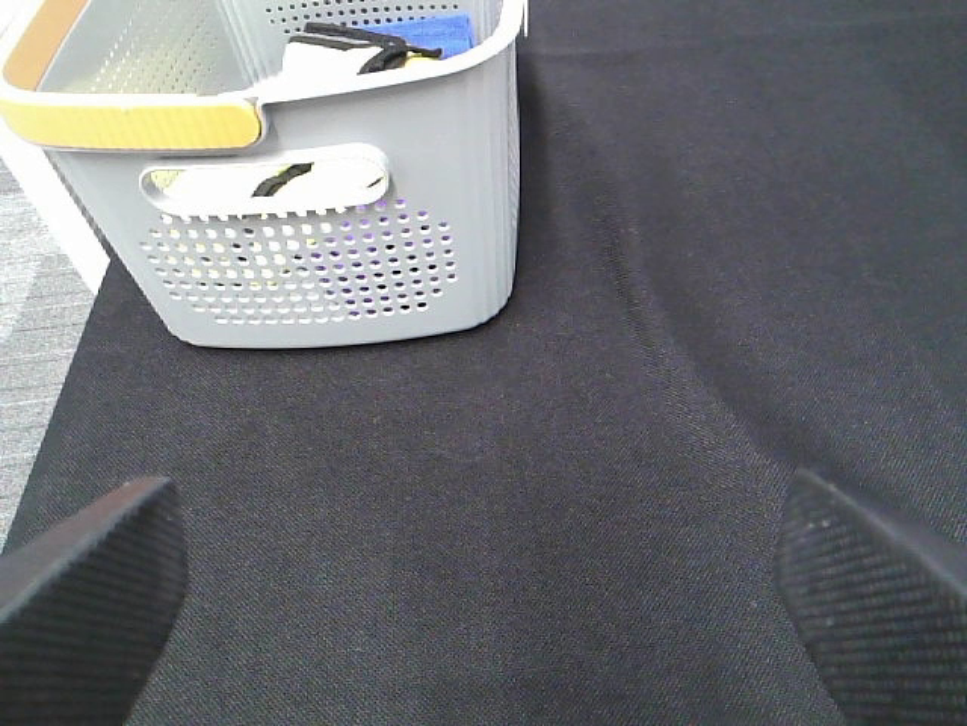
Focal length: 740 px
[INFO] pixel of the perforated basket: x=318, y=229
